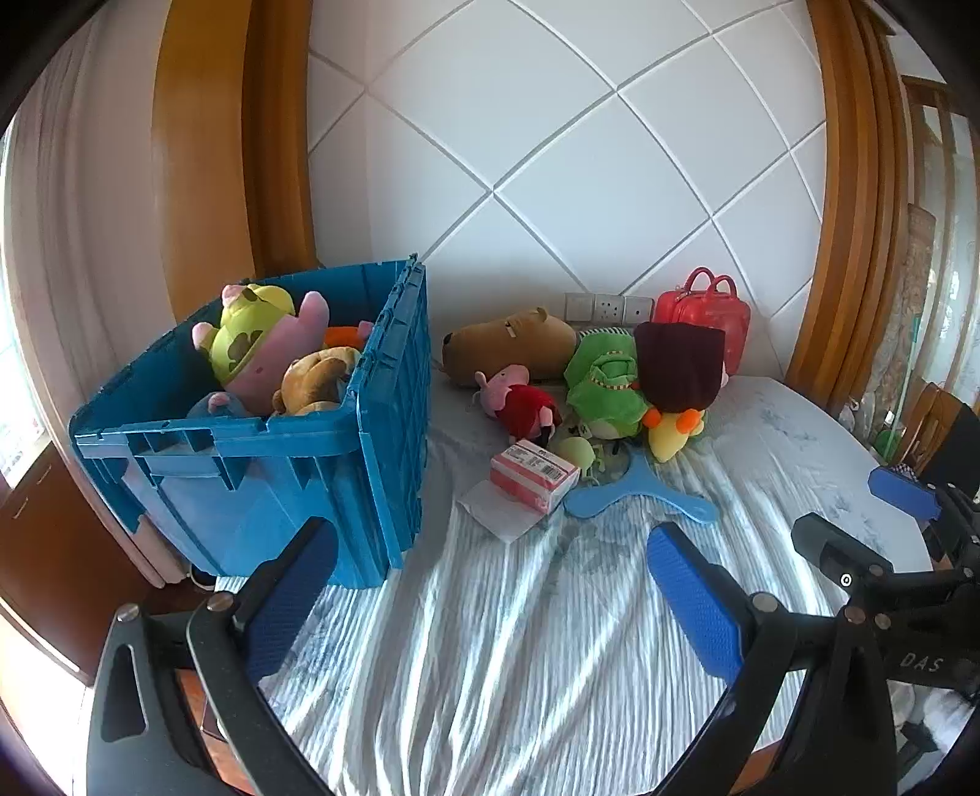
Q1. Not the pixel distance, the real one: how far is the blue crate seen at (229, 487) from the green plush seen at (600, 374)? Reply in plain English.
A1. A string stretched from the blue crate seen at (229, 487) to the green plush seen at (600, 374) would measure 60.1 cm.

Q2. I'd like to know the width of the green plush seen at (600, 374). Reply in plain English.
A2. From the image, the width of the green plush seen at (600, 374) is estimated at 13.3 cm.

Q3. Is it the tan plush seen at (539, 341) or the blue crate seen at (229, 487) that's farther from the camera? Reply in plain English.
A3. Between the tan plush seen at (539, 341) and the blue crate seen at (229, 487), the more distant from the lens is the tan plush.

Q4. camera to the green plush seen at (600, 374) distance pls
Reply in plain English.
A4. From the viewpoint of this photo, the green plush seen at (600, 374) is 66.7 cm away.

